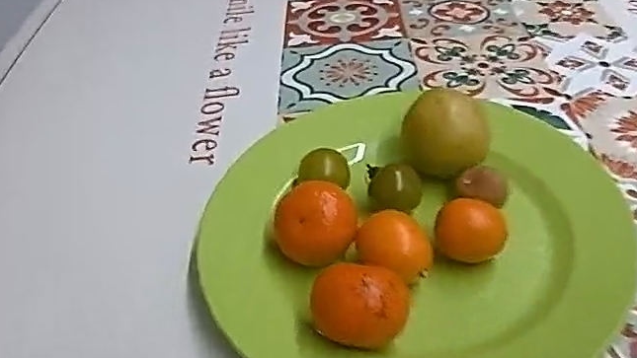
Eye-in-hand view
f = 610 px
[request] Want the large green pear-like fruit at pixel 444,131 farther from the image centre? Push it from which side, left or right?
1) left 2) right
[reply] 1
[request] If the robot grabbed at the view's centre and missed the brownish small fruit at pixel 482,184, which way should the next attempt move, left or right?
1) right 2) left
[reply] 1
